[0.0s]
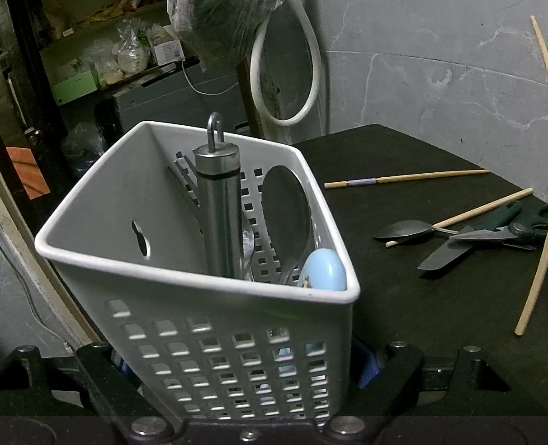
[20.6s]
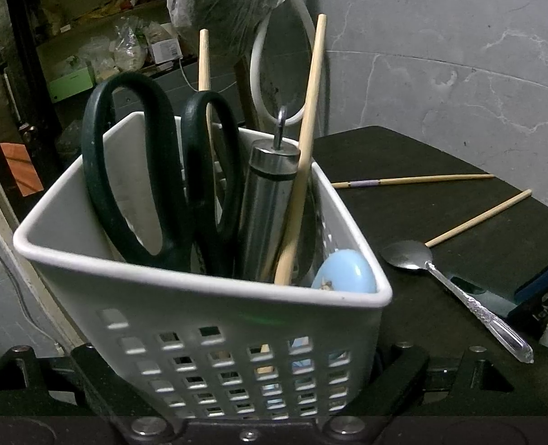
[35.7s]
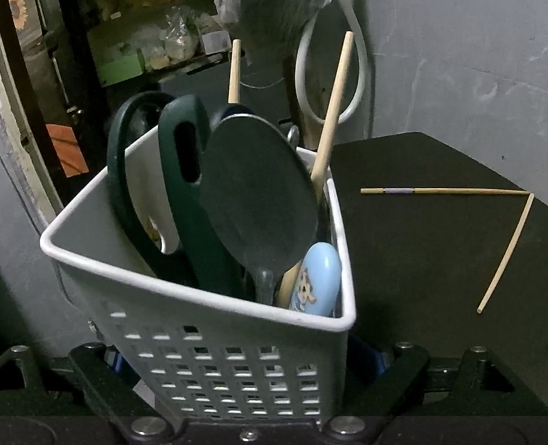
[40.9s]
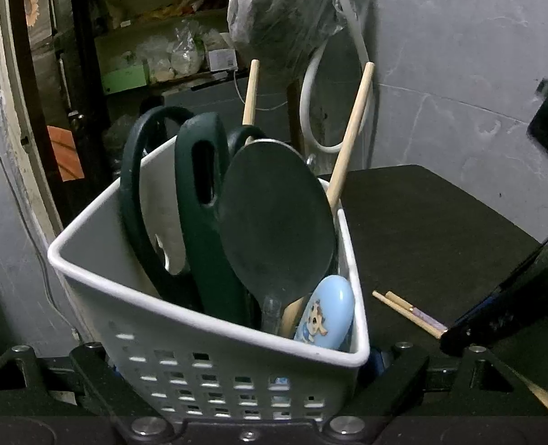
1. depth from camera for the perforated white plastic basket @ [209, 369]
82 mm
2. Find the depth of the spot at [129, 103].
1780 mm
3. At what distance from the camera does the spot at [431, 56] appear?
508 mm
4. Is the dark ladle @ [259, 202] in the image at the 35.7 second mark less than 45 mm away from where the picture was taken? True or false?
False
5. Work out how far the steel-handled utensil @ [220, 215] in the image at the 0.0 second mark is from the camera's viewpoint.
135 mm
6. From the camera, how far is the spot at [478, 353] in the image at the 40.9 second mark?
84 mm
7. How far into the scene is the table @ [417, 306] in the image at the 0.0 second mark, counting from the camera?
248 mm
